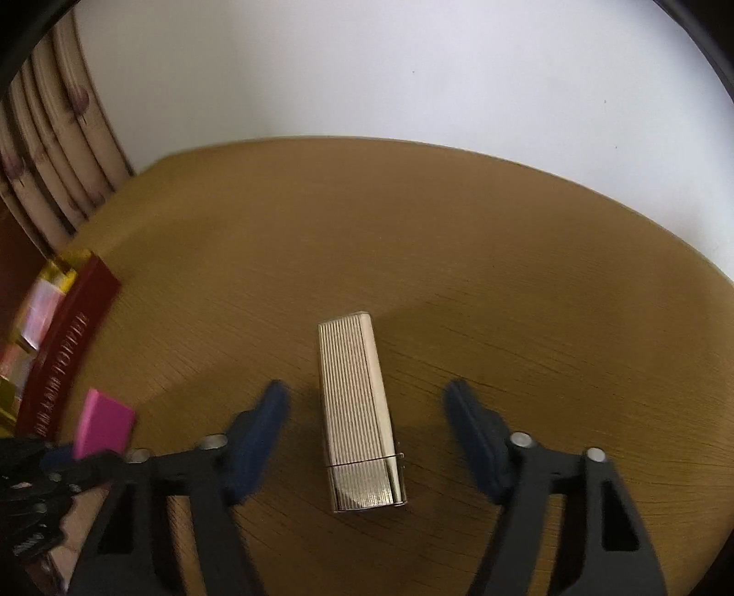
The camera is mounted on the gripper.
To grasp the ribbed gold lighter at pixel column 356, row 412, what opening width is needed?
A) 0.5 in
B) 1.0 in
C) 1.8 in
B
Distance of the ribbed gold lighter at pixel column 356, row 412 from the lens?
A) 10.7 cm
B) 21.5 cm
A
